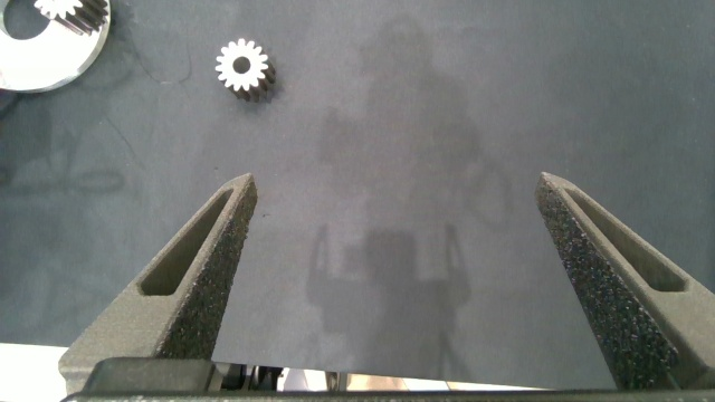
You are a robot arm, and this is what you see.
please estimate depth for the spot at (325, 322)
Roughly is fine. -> 30cm
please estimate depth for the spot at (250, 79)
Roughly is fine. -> 29cm
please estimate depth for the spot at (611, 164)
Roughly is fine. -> 30cm
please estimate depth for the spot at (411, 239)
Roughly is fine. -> 30cm
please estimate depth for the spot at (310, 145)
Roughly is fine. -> 31cm
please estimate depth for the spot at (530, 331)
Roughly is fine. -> 29cm
